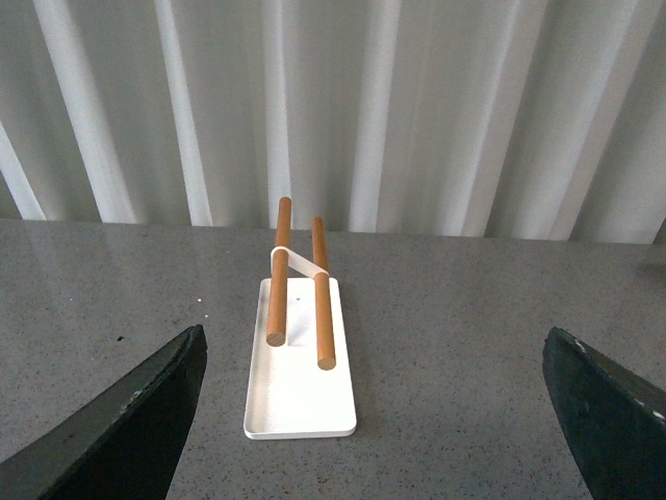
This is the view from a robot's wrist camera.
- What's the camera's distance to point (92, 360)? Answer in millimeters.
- about 457 millimeters
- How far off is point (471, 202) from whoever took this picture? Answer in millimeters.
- about 707 millimeters
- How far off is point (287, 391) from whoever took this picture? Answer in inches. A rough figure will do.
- about 17 inches
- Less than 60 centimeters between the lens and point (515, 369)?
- yes
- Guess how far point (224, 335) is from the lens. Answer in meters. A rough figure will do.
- about 0.50 meters
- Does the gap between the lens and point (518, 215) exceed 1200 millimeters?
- no
